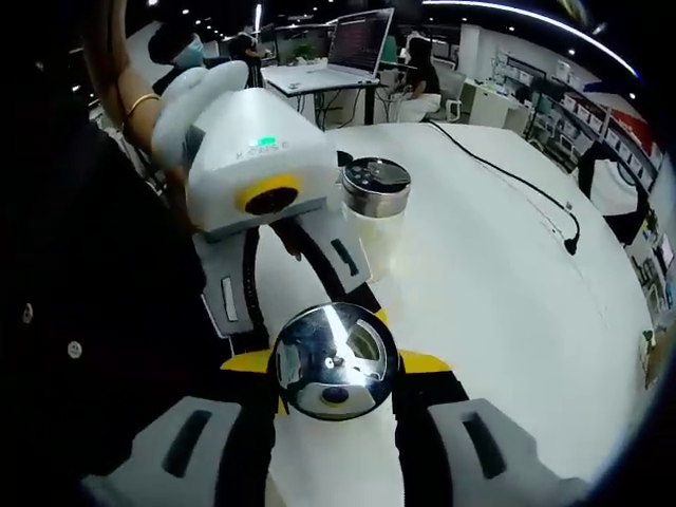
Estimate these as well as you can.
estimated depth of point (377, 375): 8.9 centimetres
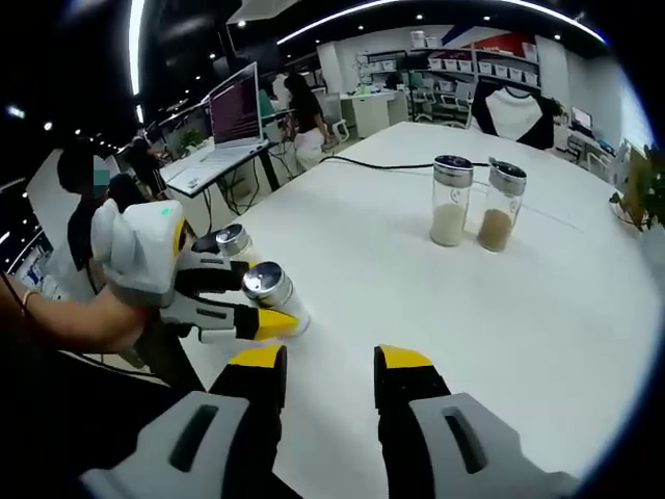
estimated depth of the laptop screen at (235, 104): 51.7 centimetres
